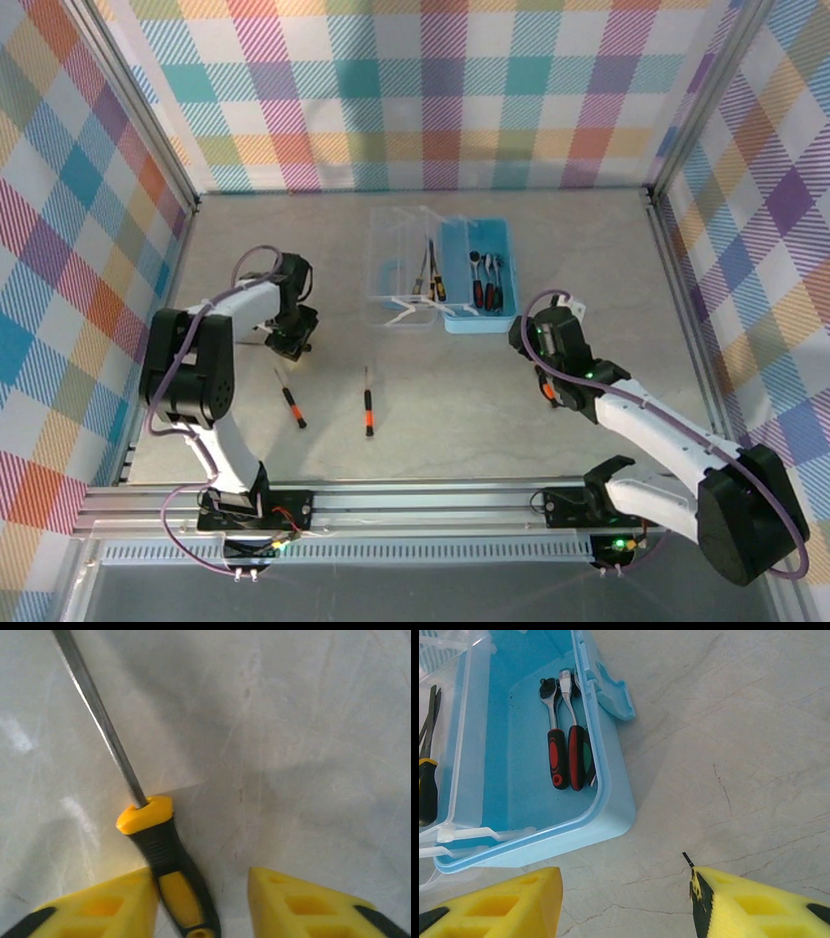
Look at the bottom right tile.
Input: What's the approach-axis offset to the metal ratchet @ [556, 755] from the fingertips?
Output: 16.6 centimetres.
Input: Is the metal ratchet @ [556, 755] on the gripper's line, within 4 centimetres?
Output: No.
